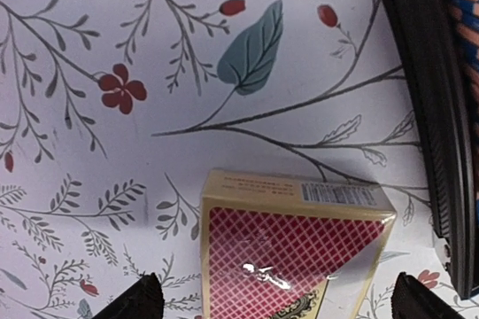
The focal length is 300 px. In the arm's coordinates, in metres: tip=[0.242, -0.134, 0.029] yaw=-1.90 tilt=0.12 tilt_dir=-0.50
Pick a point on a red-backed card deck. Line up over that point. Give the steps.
Red-backed card deck: at (292, 247)
Going straight down, the gripper lands at: (277, 279)
Offset right in the picture ≈ 0.004 m
Offset up in the picture ≈ 0.015 m
Picture right, in the arm's axes = (cos(yaw), sin(yaw)) = (cos(-1.90), sin(-1.90)) = (-0.323, -0.946)
Picture up, in the arm's axes = (-sin(yaw), cos(yaw)) = (0.946, -0.323)
Move = offset right * picture right + offset up * picture up = 0.004 * (-0.323, -0.946) + 0.015 * (0.946, -0.323) = (0.013, -0.009) m
New position = tip + move = (0.242, -0.134) + (0.013, -0.009) = (0.255, -0.143) m
Distance to move = sqrt(0.013^2 + (-0.009)^2) = 0.016 m
Lined up already (within 0.02 m)? 0.016 < 0.02, so yes
